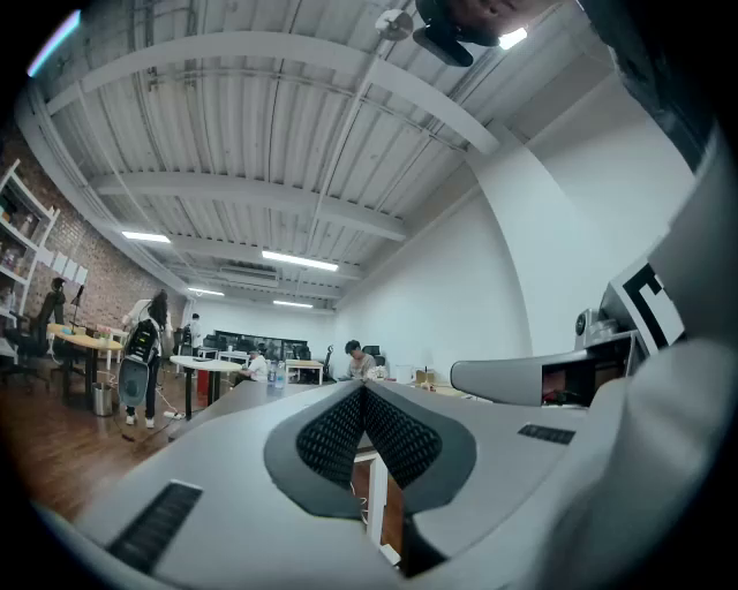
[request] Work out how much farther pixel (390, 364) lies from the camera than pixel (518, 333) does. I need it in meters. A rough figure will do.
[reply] 1.6 meters
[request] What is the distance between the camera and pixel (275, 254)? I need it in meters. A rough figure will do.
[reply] 2.5 meters
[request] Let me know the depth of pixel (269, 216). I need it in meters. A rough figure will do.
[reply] 2.5 meters
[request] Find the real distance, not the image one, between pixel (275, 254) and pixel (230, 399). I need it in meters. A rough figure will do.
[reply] 2.2 meters
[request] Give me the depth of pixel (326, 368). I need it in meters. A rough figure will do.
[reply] 4.3 meters
